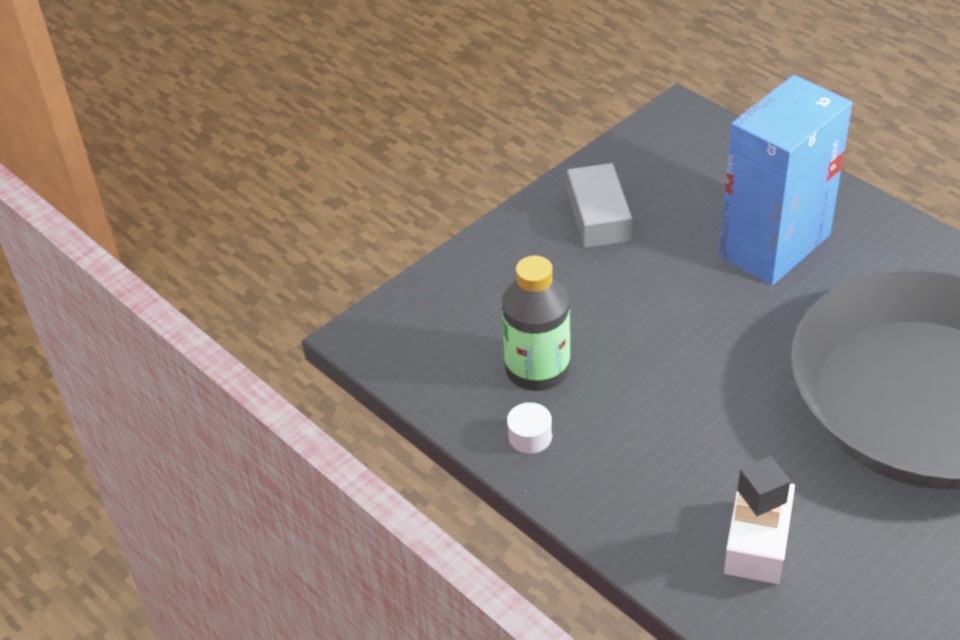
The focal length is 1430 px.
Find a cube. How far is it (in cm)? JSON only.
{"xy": [764, 486], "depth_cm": 108.7}
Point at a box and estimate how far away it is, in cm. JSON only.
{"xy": [783, 178], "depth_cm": 126.4}
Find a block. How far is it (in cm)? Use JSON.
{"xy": [599, 205], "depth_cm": 140.1}
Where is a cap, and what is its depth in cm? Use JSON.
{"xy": [529, 428], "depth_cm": 121.9}
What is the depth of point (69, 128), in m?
2.535
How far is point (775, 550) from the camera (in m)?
1.105
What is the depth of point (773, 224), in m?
1.307
